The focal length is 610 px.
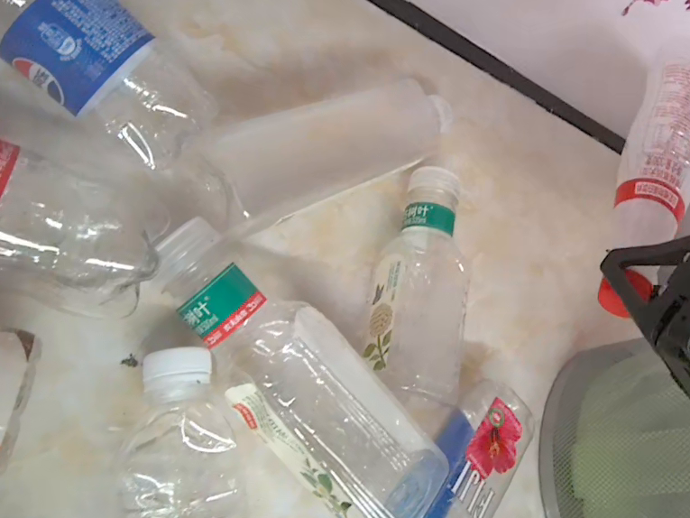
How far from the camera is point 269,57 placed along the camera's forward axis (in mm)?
449

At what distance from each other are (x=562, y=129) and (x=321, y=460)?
445 millimetres

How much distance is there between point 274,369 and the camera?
1.159 ft

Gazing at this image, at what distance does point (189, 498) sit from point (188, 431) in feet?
0.107

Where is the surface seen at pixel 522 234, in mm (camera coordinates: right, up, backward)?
(173, 23, -564)

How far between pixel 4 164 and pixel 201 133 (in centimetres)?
9.3

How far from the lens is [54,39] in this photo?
1.066ft

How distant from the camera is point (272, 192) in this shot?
372mm

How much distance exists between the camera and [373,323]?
42.8cm

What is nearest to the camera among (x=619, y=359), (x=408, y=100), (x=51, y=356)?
(x=51, y=356)

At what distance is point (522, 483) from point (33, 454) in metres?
0.348

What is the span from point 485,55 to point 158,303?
399 mm

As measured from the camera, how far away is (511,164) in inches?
22.49

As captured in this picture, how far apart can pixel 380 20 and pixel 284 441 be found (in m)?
0.326

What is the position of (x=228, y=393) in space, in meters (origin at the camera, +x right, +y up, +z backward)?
(-0.058, -0.068, -0.372)

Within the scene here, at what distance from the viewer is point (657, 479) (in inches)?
16.67

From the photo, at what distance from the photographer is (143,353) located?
0.376 meters

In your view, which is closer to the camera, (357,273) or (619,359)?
(357,273)

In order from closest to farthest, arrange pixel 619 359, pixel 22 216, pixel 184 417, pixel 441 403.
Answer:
pixel 22 216 < pixel 184 417 < pixel 441 403 < pixel 619 359

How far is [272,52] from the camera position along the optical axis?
1.479 ft

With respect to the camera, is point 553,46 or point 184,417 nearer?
point 184,417

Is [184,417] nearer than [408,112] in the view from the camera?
Yes

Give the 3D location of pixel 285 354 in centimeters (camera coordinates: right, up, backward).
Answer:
(-2.7, -4.7, -35.6)
